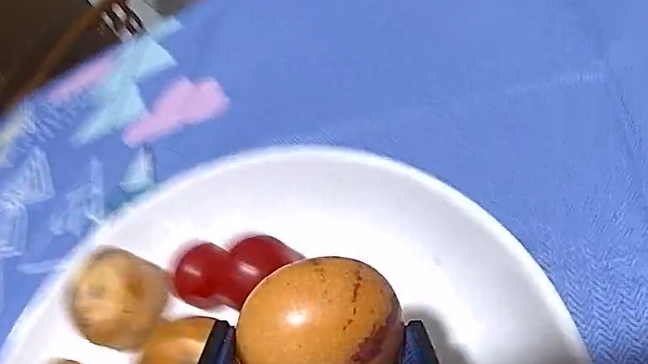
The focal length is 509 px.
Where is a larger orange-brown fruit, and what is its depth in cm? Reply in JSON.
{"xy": [318, 330], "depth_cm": 10.8}
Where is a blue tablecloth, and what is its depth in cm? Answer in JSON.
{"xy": [482, 56], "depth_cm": 23.9}
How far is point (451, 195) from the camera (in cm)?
15.6
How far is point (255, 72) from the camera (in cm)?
31.9
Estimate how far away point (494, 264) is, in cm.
14.2
